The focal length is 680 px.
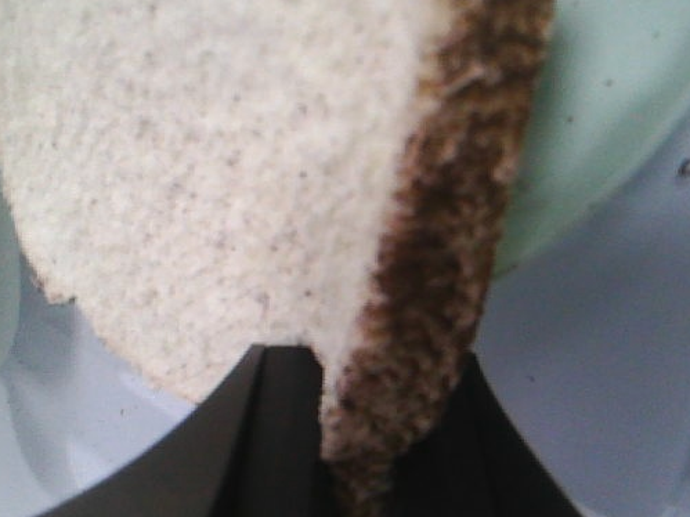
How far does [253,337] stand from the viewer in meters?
0.132

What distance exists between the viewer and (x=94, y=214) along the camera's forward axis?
0.164 metres

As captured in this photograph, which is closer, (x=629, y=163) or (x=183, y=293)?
(x=629, y=163)

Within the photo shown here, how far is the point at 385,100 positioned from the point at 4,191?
0.152 m

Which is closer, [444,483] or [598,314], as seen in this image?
[444,483]

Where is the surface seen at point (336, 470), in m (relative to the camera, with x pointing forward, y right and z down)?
(0.090, -0.001, 0.028)

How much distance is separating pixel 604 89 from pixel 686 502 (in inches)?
2.77

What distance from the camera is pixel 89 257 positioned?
169 millimetres

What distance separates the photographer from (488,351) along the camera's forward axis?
129mm

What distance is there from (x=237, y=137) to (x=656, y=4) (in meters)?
0.071

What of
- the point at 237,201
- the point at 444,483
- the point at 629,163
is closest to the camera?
the point at 444,483

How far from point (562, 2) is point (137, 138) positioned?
0.088 metres

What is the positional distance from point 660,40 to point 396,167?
44 millimetres

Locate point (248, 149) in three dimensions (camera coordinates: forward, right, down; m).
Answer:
(0.122, -0.017, -0.020)

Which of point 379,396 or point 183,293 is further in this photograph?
point 183,293

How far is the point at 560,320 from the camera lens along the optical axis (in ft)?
0.387

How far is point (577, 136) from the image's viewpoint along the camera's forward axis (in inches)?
4.03

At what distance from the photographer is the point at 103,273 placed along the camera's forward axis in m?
0.165

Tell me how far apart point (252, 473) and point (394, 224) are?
0.114 feet

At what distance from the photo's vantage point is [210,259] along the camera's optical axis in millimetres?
138

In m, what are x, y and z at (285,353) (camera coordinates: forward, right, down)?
(0.104, -0.009, 0.014)

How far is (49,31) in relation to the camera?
0.156 meters

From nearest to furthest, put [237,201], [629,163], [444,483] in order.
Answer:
[444,483] < [629,163] < [237,201]
